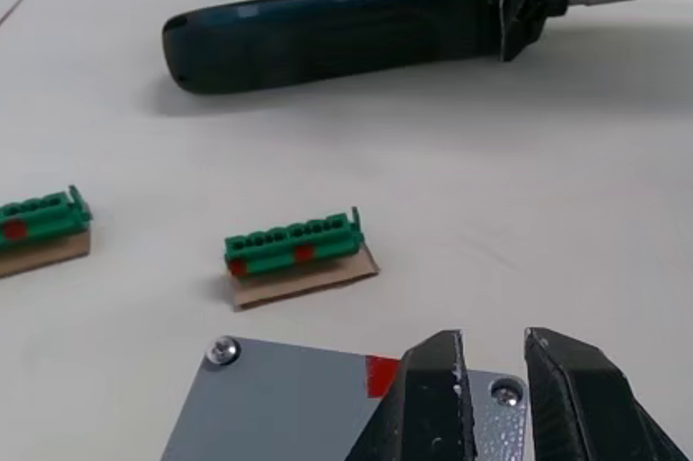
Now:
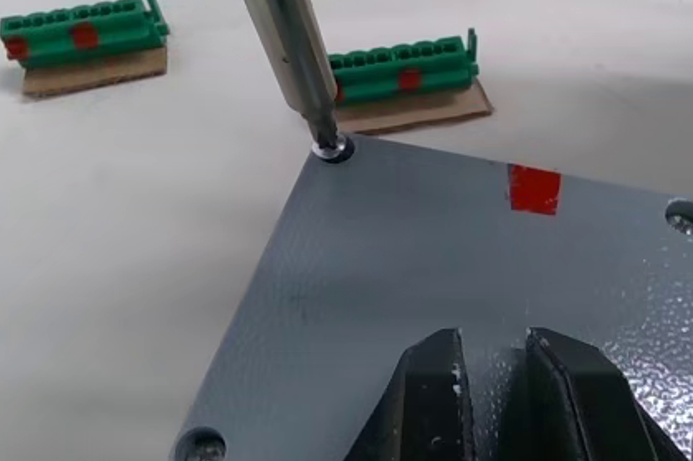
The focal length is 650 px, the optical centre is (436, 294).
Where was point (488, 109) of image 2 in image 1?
[375, 271]
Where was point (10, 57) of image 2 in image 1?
out of view
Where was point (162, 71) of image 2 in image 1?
[86, 253]
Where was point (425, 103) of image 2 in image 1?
[320, 269]
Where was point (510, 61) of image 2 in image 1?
[395, 223]
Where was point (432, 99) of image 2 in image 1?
[326, 266]
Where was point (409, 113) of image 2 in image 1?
[306, 279]
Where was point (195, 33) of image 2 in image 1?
[117, 214]
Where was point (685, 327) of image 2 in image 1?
out of view
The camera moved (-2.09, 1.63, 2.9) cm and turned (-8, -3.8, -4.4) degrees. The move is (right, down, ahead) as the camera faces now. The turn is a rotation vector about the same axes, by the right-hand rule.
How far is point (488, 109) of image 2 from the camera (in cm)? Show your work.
Match in image 1: (375, 271)
Lens distortion: small
Without the rotation = (375, 271) rotated by (8, 3.8, 4.4) degrees = (423, 176)
Disparity in y = 176 - 109 = 67 px
Pixels from centre = 176 - 294 = -118 px
Depth = (focal length * move down - pixels from centre * move ahead) / disparity = (650 * 1.63 - (-118) * 2.9) / 67 = (1059.5 - (-342.2)) / 67 = 1401.7 / 67 = 20.9 cm
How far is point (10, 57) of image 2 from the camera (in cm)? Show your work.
Match in image 1: out of view, so can't triangulate
Depth by eye: about 20.2 cm
